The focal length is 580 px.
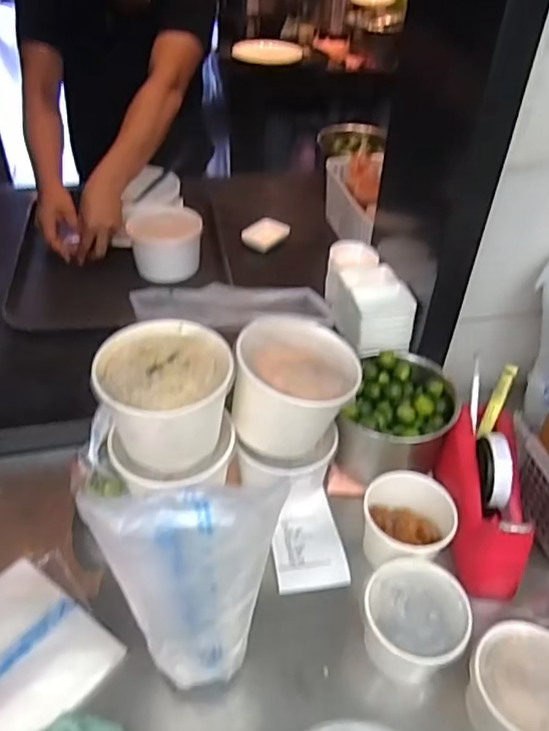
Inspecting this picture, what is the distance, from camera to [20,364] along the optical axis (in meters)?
0.83

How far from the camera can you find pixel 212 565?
16.64 inches

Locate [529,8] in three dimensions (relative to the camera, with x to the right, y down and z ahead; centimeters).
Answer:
(23.1, -32.4, 53.0)

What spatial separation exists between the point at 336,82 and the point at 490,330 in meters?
1.71

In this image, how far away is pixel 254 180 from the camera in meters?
1.21

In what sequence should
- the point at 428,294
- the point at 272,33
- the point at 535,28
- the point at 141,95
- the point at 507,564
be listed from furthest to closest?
the point at 272,33 > the point at 141,95 > the point at 428,294 > the point at 507,564 > the point at 535,28

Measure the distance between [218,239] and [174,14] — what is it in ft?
1.45

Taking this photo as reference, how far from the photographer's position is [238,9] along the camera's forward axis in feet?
7.11

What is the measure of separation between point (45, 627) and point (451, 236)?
0.61 meters

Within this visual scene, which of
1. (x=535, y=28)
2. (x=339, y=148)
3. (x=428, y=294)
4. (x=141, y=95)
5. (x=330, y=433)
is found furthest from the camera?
(x=339, y=148)

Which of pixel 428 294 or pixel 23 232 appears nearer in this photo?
pixel 428 294

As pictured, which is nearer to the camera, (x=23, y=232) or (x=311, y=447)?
(x=311, y=447)

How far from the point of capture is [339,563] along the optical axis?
646 mm

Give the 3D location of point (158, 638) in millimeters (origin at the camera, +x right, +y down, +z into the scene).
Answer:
(-95, 223, 478)

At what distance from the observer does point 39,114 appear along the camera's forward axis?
107.4 centimetres

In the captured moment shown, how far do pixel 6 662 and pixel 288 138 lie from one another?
2.09 metres

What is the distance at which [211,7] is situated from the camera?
1139mm

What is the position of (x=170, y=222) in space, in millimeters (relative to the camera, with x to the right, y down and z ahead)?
(-169, -233, 954)

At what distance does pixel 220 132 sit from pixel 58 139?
3.894ft

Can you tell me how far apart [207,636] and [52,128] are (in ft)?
3.21

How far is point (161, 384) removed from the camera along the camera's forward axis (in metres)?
0.57

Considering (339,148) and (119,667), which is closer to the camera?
(119,667)

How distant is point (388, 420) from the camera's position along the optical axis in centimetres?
69.8
